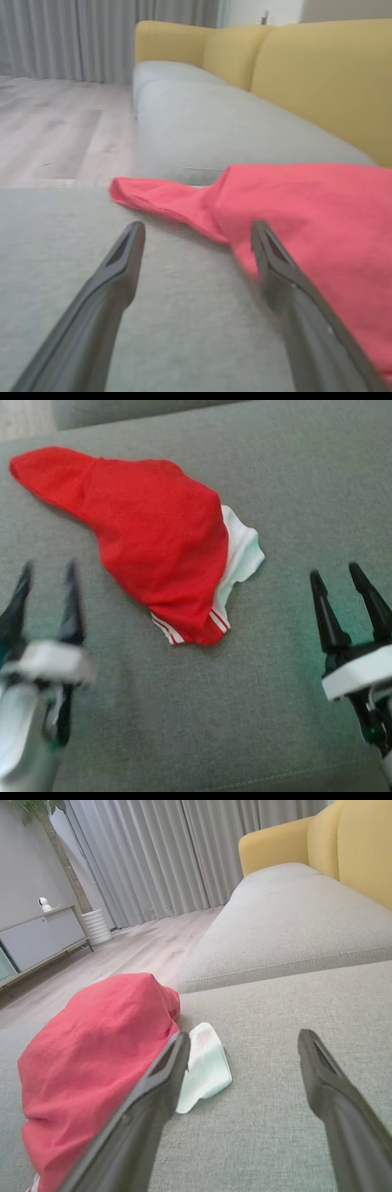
real distance the spot at [14, 918] to the spot at [206, 829]: 224 cm
the spot at [14, 918] z-depth: 272 cm
dist the spot at [311, 1085] to the spot at [224, 869]: 374 cm
d(the spot at [186, 912], the spot at [138, 1015]): 378 cm
the spot at [322, 935] depth from viewpoint: 54 cm
